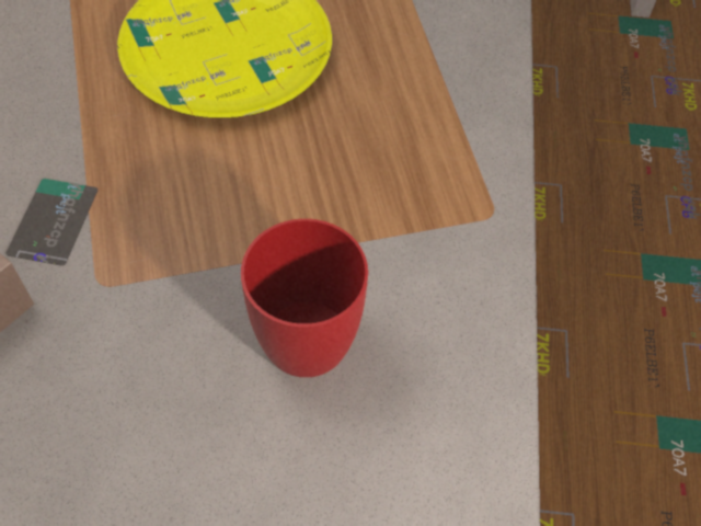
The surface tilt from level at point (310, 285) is 80°.
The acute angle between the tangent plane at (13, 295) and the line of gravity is 0°.
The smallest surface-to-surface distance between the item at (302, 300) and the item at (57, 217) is 181 mm.
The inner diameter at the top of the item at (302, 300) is 87 mm.
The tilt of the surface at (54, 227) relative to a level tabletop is 0°.
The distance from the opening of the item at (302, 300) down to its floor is 104 mm.
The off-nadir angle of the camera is 32°.
